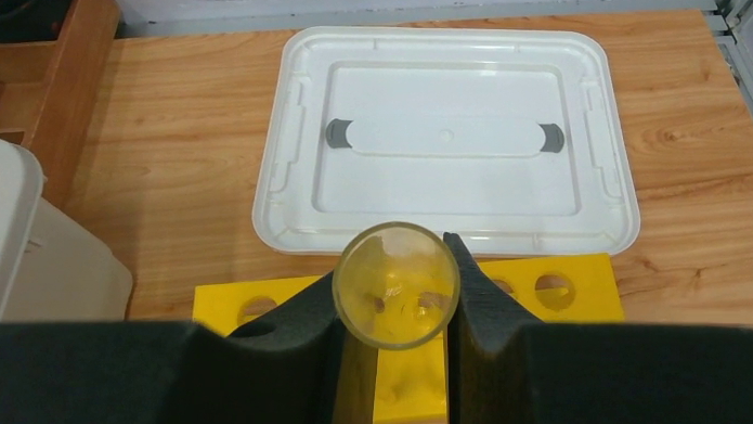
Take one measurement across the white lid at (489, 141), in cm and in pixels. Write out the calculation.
Real size ≈ 29.5 cm
Edges: (268, 138), (623, 144)
Apparent size = √((623 - 268)² + (144 - 138)²) = 355 px
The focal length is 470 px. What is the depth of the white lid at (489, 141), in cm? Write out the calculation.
Distance from the camera = focal length × real size / apparent size = 470 × 29.5 / 355 = 39.1 cm
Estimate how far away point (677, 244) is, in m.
0.36
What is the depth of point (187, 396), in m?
0.04
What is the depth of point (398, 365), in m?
0.23
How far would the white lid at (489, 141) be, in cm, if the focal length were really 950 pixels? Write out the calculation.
Distance from the camera = focal length × real size / apparent size = 950 × 29.5 / 355 = 78.9 cm
